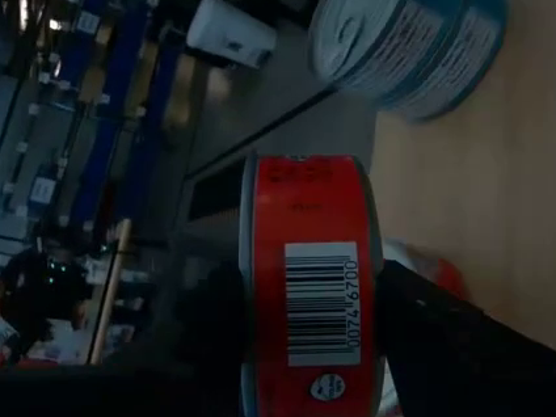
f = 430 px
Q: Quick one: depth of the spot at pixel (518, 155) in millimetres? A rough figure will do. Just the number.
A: 178
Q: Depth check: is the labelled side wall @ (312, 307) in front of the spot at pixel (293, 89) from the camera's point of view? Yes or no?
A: Yes.
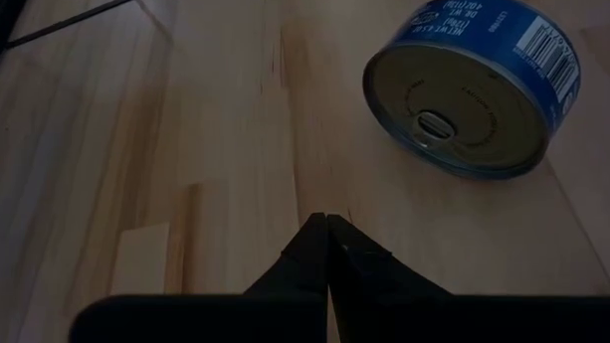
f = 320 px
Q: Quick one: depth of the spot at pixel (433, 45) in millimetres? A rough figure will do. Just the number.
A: 121
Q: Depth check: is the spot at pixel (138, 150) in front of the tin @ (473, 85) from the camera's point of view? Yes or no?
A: No.
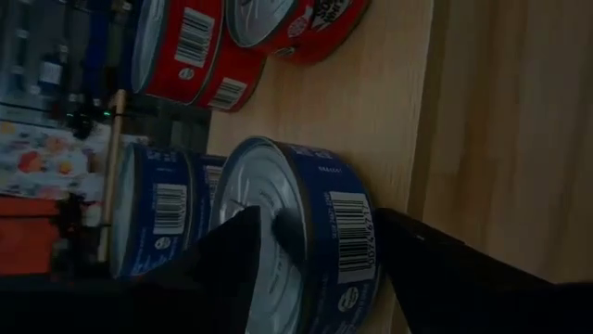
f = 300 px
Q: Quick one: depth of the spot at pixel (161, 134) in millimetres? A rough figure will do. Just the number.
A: 2375
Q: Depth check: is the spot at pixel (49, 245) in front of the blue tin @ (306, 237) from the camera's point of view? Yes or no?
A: No.
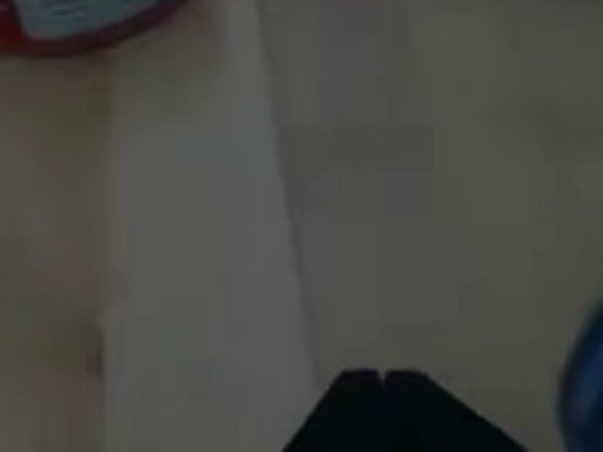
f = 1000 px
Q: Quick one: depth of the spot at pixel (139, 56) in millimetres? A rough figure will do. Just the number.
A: 303
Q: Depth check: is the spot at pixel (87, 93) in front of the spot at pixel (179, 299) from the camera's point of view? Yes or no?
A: No.
